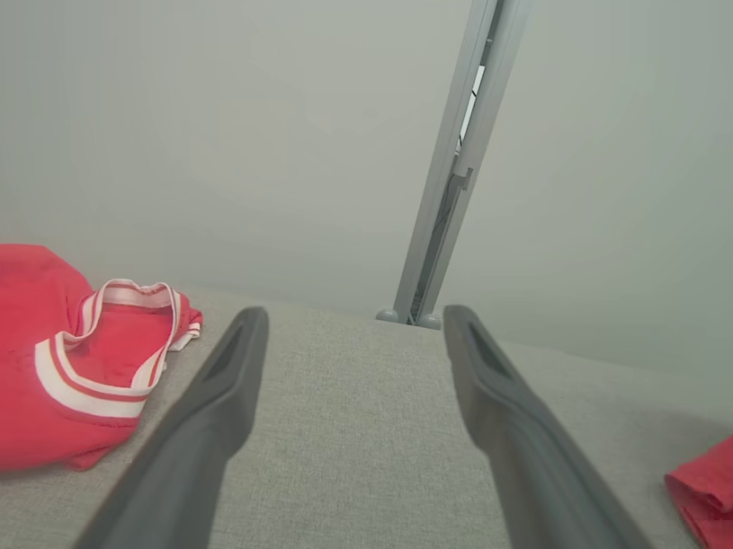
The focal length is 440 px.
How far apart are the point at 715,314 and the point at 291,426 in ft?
2.615

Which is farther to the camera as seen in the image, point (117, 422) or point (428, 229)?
point (428, 229)

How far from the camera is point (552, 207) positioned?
0.681 meters

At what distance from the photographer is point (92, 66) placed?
0.599 m

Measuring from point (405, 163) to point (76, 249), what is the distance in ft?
1.789

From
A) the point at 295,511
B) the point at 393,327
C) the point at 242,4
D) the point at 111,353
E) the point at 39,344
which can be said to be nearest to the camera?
the point at 295,511

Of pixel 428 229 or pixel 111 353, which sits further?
pixel 428 229

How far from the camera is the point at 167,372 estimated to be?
12.11 inches

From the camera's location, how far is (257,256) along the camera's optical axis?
71.1 centimetres

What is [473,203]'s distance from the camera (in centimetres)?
68.2

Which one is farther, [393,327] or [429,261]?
[429,261]

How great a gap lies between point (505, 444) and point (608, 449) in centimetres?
31.0

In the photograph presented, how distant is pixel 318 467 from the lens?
9.99 inches

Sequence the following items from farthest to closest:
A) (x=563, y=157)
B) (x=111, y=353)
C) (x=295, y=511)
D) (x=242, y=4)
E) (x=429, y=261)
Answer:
(x=429, y=261) > (x=563, y=157) > (x=242, y=4) > (x=111, y=353) > (x=295, y=511)

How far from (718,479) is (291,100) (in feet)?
1.980

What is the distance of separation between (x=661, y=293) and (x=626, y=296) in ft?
0.193

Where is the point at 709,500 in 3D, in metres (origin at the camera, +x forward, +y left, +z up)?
(0.252, -0.205, -0.135)

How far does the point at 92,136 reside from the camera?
636 mm

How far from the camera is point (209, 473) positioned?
0.226ft

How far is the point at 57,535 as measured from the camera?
19.1 cm

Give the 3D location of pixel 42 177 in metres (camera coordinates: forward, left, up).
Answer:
(0.662, 0.495, 0.149)

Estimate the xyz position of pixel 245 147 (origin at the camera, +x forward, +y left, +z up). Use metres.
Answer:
(0.644, 0.175, 0.184)

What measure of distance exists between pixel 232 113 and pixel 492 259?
1.480ft
